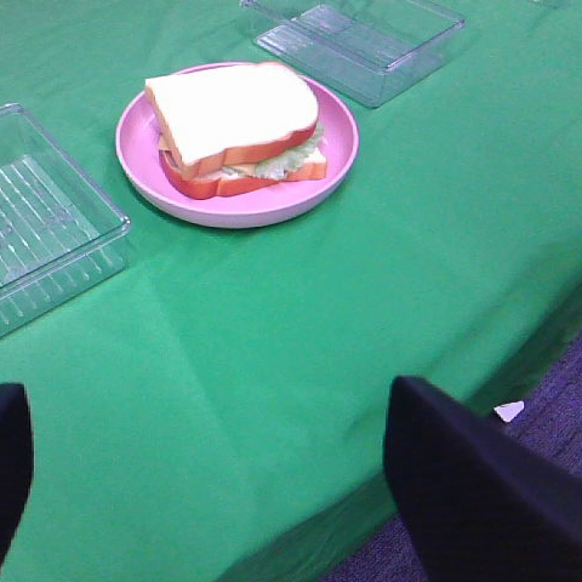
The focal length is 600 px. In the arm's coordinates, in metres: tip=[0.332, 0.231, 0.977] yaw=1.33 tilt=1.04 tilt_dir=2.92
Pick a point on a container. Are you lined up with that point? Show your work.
Container: pixel (12, 230)
Going straight down, the gripper lands: below the picture
Error right in the picture ≈ -0.161 m
Error up in the picture ≈ 0.280 m
Picture right, in the arm's axes = (cos(yaw), sin(yaw)) = (cos(1.33), sin(1.33)) = (0.238, 0.971)
Picture up, in the arm's axes = (-sin(yaw), cos(yaw)) = (-0.971, 0.238)
Move = error right * picture right + error up * picture up = -0.161 * (0.238, 0.971) + 0.280 * (-0.971, 0.238) = (-0.310, -0.090) m
Goal = tip + move = (0.332, 0.231) + (-0.310, -0.090) = (0.022, 0.141) m
Distance to move = sqrt((-0.310)^2 + (-0.090)^2) = 0.323 m
Lined up (within 0.02 m)? 0.323 >= 0.02, so no
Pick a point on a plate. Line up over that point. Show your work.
Plate: pixel (277, 203)
Going straight down, the gripper lands: below the picture
Error right in the picture ≈ 0.057 m
Error up in the picture ≈ 0.300 m
Picture right, in the arm's axes = (cos(yaw), sin(yaw)) = (cos(1.33), sin(1.33)) = (0.238, 0.971)
Picture up, in the arm's axes = (-sin(yaw), cos(yaw)) = (-0.971, 0.238)
Move = error right * picture right + error up * picture up = 0.057 * (0.238, 0.971) + 0.300 * (-0.971, 0.238) = (-0.278, 0.127) m
Goal = tip + move = (0.332, 0.231) + (-0.278, 0.127) = (0.054, 0.358) m
Distance to move = sqrt((-0.278)^2 + 0.127^2) = 0.306 m
Lined up to begin with (within 0.02 m)? 0.306 >= 0.02, so no
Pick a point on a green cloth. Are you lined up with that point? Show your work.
Green cloth: pixel (206, 391)
Going straight down, the gripper lands: below the picture
Error right in the picture ≈ 0.000 m
Error up in the picture ≈ 0.132 m
Picture right, in the arm's axes = (cos(yaw), sin(yaw)) = (cos(1.33), sin(1.33)) = (0.238, 0.971)
Picture up, in the arm's axes = (-sin(yaw), cos(yaw)) = (-0.971, 0.238)
Move = error right * picture right + error up * picture up = 0.000 * (0.238, 0.971) + 0.132 * (-0.971, 0.238) = (-0.128, 0.031) m
Goal = tip + move = (0.332, 0.231) + (-0.128, 0.031) = (0.204, 0.262) m
Distance to move = sqrt((-0.128)^2 + 0.031^2) = 0.132 m
Lined up (within 0.02 m)? 0.132 >= 0.02, so no
